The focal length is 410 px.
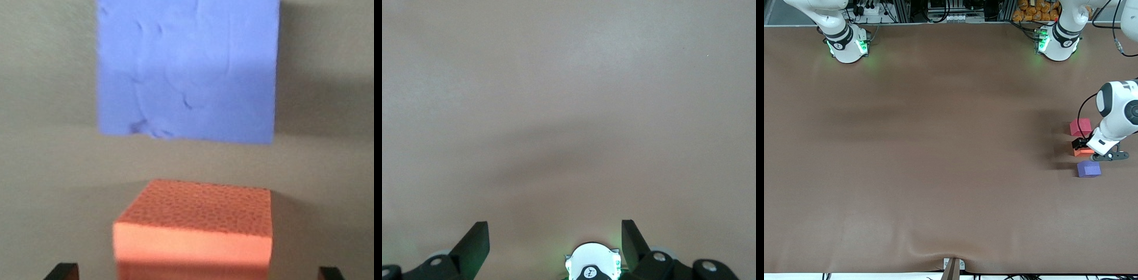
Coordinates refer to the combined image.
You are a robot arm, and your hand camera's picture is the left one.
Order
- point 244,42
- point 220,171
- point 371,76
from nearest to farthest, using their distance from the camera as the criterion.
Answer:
point 244,42 < point 371,76 < point 220,171

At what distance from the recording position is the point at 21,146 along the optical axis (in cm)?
21.8

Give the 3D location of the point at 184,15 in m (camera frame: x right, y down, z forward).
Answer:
(-0.001, -0.041, 0.133)

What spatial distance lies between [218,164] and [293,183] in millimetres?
38

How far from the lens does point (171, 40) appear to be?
0.135 meters

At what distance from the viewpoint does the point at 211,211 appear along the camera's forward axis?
16.6 centimetres

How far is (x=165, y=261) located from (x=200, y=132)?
51mm

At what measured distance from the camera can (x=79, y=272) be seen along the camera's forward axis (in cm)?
22.6

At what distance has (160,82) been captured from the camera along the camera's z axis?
0.138 m

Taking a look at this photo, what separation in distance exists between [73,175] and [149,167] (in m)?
0.041

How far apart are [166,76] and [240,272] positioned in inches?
2.97

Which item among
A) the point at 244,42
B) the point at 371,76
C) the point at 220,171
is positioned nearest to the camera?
the point at 244,42

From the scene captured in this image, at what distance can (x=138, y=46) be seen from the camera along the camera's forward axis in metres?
0.137

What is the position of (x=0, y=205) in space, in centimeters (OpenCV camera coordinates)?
(-10.0, 3.5, 22.7)

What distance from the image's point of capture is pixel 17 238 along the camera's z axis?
22.9 centimetres

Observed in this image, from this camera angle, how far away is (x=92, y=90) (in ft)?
0.677

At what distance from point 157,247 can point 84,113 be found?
8.9cm

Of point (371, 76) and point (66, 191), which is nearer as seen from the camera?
point (371, 76)

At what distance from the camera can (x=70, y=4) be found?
20.0 centimetres

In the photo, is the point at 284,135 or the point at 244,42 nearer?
the point at 244,42

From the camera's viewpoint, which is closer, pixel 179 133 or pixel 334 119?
pixel 179 133

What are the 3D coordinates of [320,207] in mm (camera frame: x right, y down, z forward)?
(66, 34, 196)
